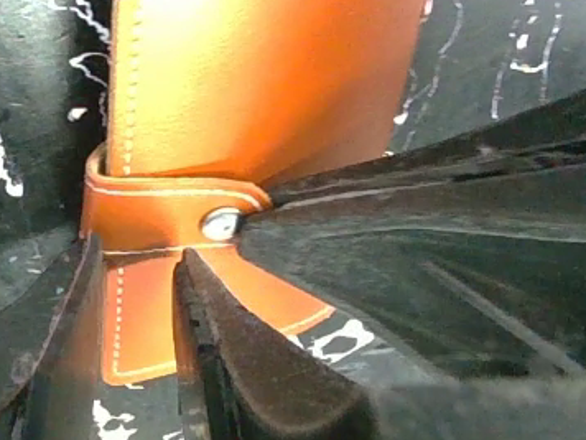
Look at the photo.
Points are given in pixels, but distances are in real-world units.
Between pixel 428,259 and pixel 321,160, what's the distance? Roughly is fine. Roughly 38 millimetres
Between pixel 386,126 and pixel 25,165, what's the distance? Roughly is fine. Roughly 86 millimetres
Between pixel 318,78 and pixel 496,243, what's the distance? Roughly is fine. Roughly 48 millimetres
